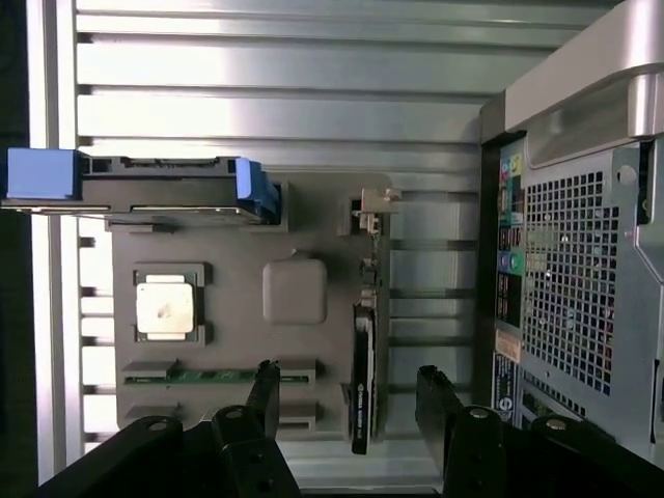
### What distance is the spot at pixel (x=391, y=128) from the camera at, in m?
0.33 m.

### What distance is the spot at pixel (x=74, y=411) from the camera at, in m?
0.33 m.

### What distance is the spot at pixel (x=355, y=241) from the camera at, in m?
0.33 m.

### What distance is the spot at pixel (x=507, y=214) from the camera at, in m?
0.30 m.

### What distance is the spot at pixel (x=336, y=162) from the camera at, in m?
0.33 m.

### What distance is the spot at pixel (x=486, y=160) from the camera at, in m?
0.31 m.

